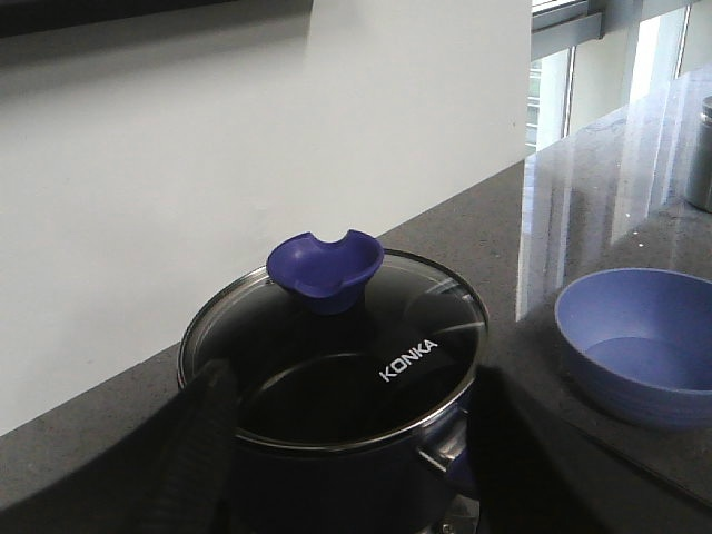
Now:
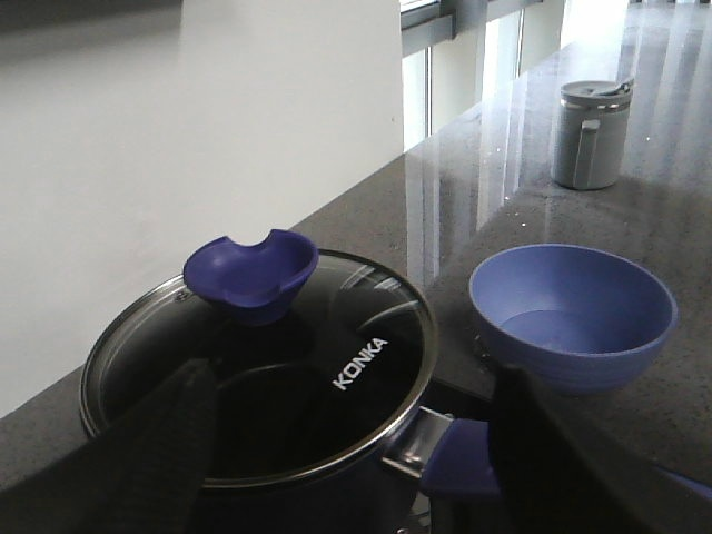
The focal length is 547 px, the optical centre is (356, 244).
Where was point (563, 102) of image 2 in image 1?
[703, 116]
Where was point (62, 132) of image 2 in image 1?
[200, 129]
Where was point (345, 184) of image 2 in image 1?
[456, 187]
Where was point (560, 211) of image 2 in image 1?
[686, 235]
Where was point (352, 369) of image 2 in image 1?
[398, 365]
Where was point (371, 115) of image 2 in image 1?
[489, 119]
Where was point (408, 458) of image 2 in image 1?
[442, 455]
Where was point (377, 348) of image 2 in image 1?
[427, 349]
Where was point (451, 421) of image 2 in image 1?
hidden
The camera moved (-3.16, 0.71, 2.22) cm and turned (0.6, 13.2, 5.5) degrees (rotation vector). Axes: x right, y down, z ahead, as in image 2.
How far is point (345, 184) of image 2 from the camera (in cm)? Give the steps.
In image 1: (456, 187)
Lens distortion: small
Corrected for the turn = (456, 187) rotated by (-0.6, -13.2, -5.5) degrees = (323, 190)
Parallax in x = 323 - 345 = -22 px
Pixels from centre = 323 - 356 = -33 px
Depth = (focal length * move right - pixels from centre * move ahead) / parallax = (547 * (-3.16) - (-33) * 2.22) / (-22) = (-1728.52 - (-73.26)) / (-22) = -1655.26 / (-22) = 75.2 cm
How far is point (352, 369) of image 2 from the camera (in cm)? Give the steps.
In image 1: (398, 365)
Lens distortion: small
Corrected for the turn = (398, 365) rotated by (-0.6, -13.2, -5.5) degrees = (283, 373)
Parallax in x = 283 - 352 = -69 px
Pixels from centre = 283 - 356 = -73 px
Depth = (focal length * move right - pixels from centre * move ahead) / parallax = (547 * (-3.16) - (-73) * 2.22) / (-69) = (-1728.52 - (-162.06)) / (-69) = -1566.46 / (-69) = 22.7 cm
